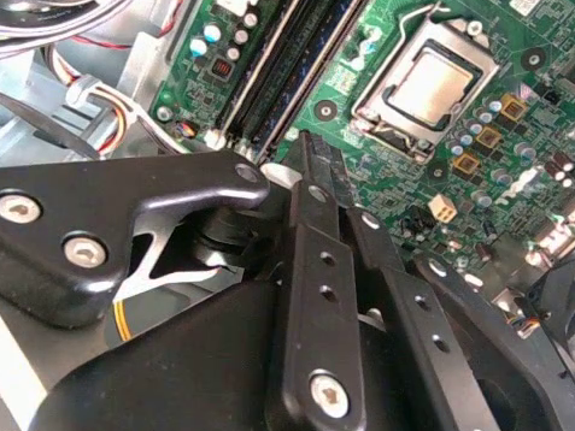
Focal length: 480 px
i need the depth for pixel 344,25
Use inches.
8.4 inches.
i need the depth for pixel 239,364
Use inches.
2.9 inches.
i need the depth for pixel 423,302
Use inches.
3.8 inches.
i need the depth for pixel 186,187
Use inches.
3.9 inches.
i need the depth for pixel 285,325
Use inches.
3.0 inches.
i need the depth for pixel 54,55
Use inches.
7.9 inches.
